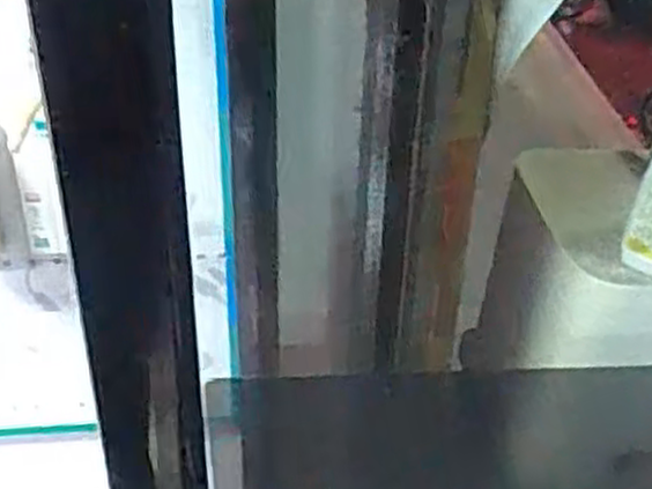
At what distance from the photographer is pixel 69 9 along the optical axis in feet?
1.968

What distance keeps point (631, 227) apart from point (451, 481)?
17.94 inches

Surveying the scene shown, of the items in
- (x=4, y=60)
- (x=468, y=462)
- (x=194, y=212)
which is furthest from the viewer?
(x=468, y=462)

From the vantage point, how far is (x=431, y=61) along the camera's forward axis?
0.772 m

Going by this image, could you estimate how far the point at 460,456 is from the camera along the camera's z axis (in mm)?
1208

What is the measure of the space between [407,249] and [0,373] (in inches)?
17.80

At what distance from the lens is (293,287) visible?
3.330ft

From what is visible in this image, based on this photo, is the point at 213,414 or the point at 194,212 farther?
the point at 213,414

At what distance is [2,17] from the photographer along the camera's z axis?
0.730 meters

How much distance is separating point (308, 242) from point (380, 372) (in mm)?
201

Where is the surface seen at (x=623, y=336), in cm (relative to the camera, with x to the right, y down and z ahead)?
(34.8, 10.8, 102.3)

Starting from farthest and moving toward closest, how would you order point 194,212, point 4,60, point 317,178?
point 317,178 → point 194,212 → point 4,60

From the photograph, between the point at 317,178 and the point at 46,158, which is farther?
the point at 317,178

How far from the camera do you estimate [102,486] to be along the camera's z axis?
1.056 m

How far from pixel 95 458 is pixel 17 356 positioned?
17.8 cm

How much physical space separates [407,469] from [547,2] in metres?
0.670

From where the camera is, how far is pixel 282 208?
3.205 feet

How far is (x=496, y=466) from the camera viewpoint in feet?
4.030

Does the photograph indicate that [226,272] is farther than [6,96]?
Yes

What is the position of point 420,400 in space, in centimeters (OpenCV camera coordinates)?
(12.1, 20.0, 113.7)

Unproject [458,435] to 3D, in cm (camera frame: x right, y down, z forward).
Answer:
(17.8, 25.6, 119.1)

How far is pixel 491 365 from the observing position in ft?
3.743

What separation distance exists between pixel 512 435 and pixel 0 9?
0.838 metres
